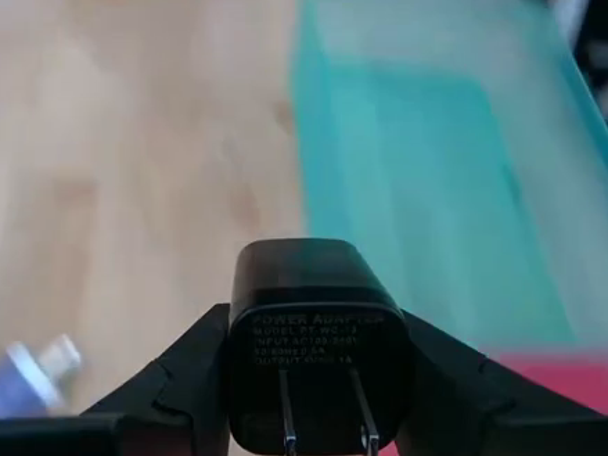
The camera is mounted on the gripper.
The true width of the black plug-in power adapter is 0.034 metres.
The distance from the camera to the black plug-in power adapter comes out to 0.081 metres.
